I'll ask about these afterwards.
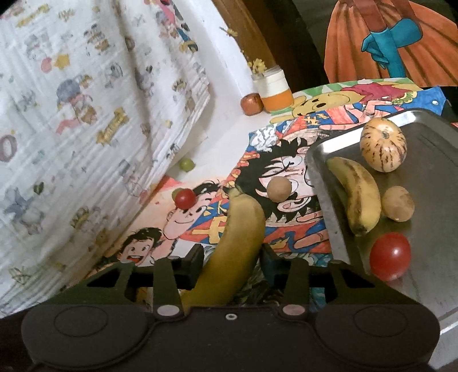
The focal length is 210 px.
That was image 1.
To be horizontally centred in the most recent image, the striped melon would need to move left.
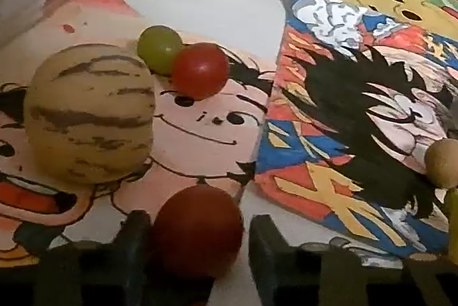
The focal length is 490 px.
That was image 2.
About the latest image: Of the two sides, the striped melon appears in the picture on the left.
